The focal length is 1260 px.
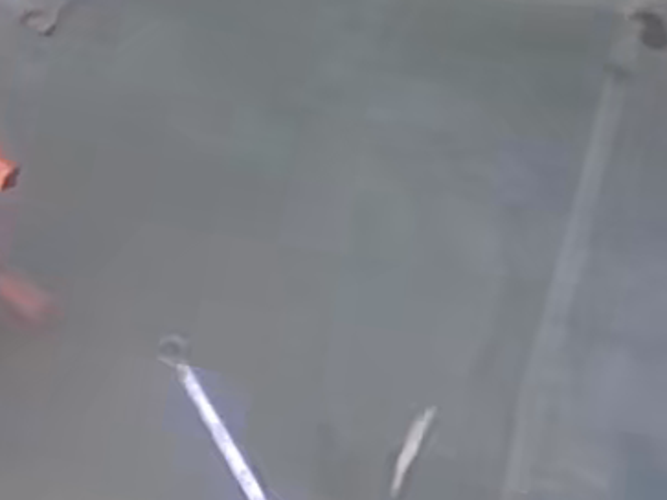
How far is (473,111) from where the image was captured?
152.0 cm

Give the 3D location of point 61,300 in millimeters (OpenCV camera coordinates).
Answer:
(-295, 57, 1359)

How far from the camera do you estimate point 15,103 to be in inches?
57.79

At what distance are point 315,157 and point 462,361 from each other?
0.924 ft

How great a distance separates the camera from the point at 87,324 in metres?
1.352

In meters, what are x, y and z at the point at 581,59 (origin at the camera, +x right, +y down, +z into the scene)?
(0.290, -0.228, 1.558)

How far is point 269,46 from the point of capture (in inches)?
61.35

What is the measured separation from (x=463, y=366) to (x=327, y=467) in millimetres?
180

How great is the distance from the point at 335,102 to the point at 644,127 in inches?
13.74

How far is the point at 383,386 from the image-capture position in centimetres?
136.6

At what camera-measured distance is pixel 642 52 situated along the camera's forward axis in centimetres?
156.5

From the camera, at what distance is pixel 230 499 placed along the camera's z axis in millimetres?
1310

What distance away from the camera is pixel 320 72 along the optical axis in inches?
60.74

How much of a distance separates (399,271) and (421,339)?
0.253 feet

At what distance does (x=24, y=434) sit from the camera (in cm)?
131.7

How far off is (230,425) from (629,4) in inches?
28.42

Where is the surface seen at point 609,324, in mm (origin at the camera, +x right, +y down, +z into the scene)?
(285, 75, 1421)
